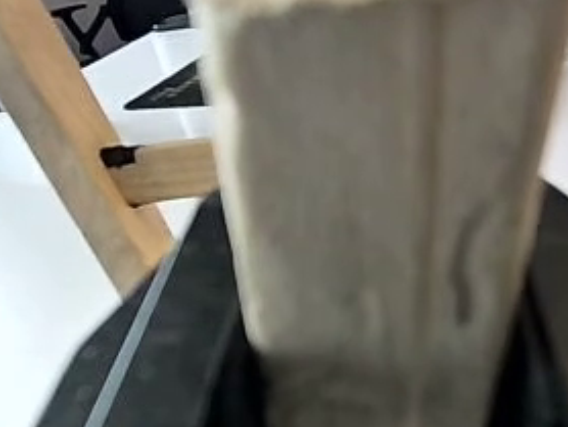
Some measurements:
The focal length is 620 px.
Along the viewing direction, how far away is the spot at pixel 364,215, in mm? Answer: 56
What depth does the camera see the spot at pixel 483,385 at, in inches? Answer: 2.4
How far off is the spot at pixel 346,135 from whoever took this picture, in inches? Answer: 2.1
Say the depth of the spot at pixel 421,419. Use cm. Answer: 6.5
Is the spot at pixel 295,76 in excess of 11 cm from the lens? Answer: no
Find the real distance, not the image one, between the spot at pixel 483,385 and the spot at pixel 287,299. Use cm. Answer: 2.2
